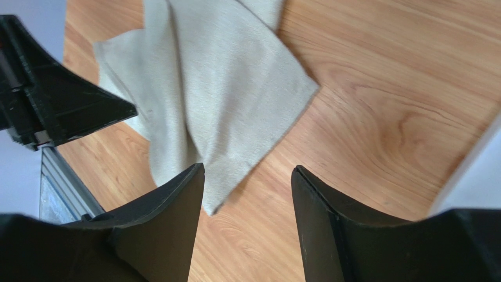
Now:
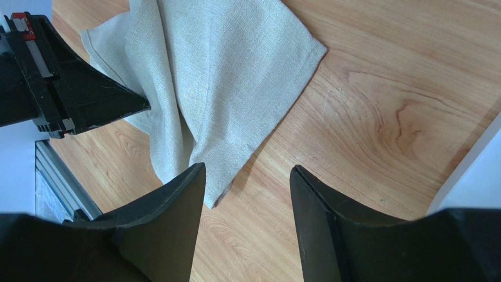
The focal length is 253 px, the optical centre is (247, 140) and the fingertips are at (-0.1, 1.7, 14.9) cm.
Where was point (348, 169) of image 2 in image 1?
[355, 175]
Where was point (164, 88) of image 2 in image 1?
[174, 107]
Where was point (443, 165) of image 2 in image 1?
[442, 170]
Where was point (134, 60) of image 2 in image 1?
[149, 79]
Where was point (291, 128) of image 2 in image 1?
[300, 136]
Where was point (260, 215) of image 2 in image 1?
[270, 218]
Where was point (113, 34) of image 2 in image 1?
[125, 49]
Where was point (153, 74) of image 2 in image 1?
[165, 94]
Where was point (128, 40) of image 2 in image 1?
[147, 61]
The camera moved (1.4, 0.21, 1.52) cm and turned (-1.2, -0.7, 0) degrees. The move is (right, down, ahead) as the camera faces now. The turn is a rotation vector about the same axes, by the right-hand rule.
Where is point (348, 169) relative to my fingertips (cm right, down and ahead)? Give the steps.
Match in image 1: (355, 175)
Lens distortion: small
Without the rotation = (355, 175) rotated by (1.2, 0.7, 0) degrees = (358, 170)
Shift in x = 358 - 348 = 10 px
Pixels from centre = 358 - 247 = 111 px
Depth = (focal length * move right - pixels from centre * move ahead) / shift = (253 * 1.4 - 111 * 1.52) / 10 = (354.2 - 168.72) / 10 = 185.48 / 10 = 18.5 cm
Right of the camera = (x - centre x) * depth / focal length = (348 - 247) * 18.5 / 253 = 7.4 cm
Down from the camera = (y - centre y) * depth / focal length = (169 - 140) * 18.5 / 253 = 2.1 cm
From the fingertips = (right, down, depth) - fingertips = (7.4, 2.1, 18.5) - (-0.1, 1.7, 14.9) = (7.5, 0.4, 3.6) cm
Is that point where the fingertips would close? no
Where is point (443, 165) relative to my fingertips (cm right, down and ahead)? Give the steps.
Match in image 1: (442, 170)
Lens distortion: small
Without the rotation = (442, 170) rotated by (1.2, 0.7, 0) degrees = (447, 165)
Shift in x = 447 - 443 = 4 px, too small to triangulate
Depth ~ 14.9 cm
Right of the camera ~ 11.7 cm
Down from the camera ~ 1.5 cm
From the fingertips = (right, down, depth) - fingertips = (11.7, 1.5, 14.9) - (-0.1, 1.7, 14.9) = (11.8, -0.2, 0.0) cm
Is that point where the fingertips would close? no
